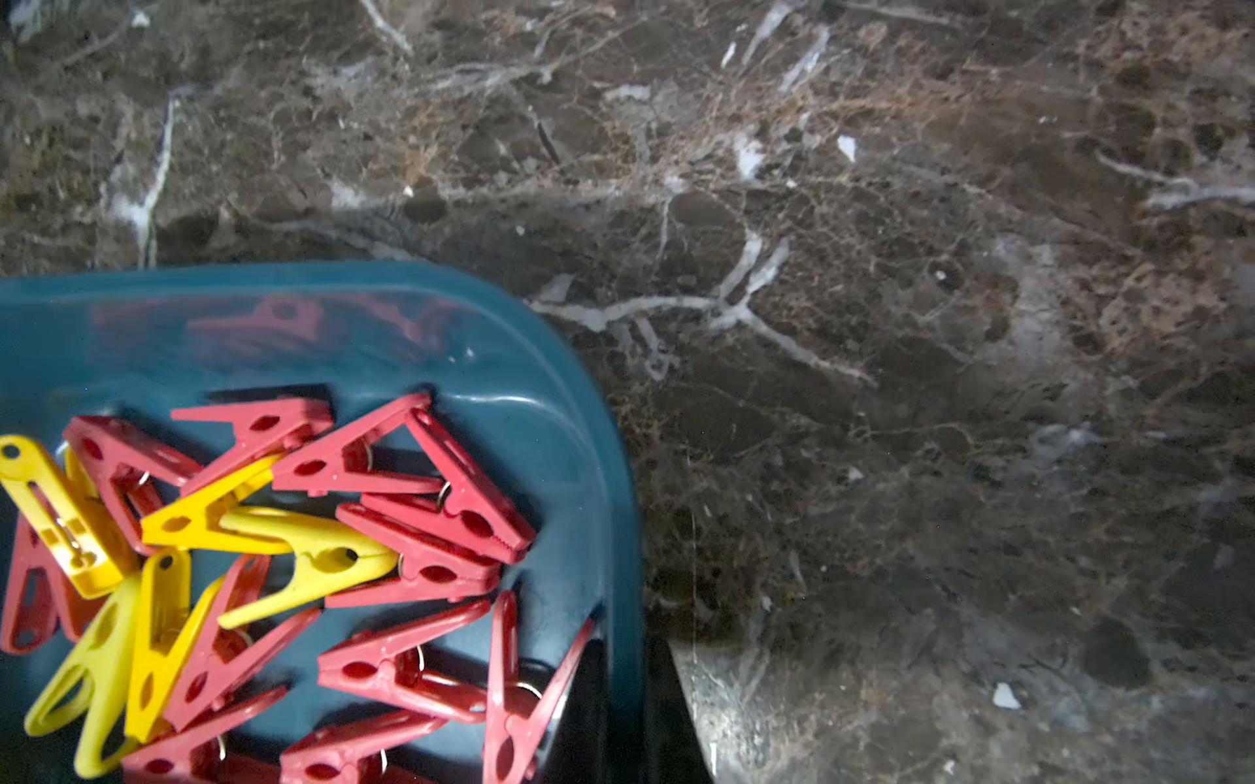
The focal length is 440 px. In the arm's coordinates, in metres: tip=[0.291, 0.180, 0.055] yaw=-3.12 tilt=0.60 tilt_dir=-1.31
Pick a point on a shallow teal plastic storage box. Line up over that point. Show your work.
Shallow teal plastic storage box: at (137, 344)
Spot straight below the gripper: (646, 592)
Gap right in the picture ≈ -0.147 m
Gap up in the picture ≈ 0.069 m
Picture right, in the arm's axes = (cos(yaw), sin(yaw)) = (cos(-3.12), sin(-3.12)) = (-1.000, -0.022)
Picture up, in the arm's axes = (-sin(yaw), cos(yaw)) = (0.022, -1.000)
Move = gap right × picture right + gap up × picture up = -0.147 × (-1.000, -0.022) + 0.069 × (0.022, -1.000) = (0.149, -0.066) m
New position = tip + move = (0.291, 0.180) + (0.149, -0.066) = (0.440, 0.114) m
Length of the move = √(0.149² + (-0.066)²) = 0.163 m
Lined up before moving (within 0.02 m)? 0.163 ≥ 0.02, so no
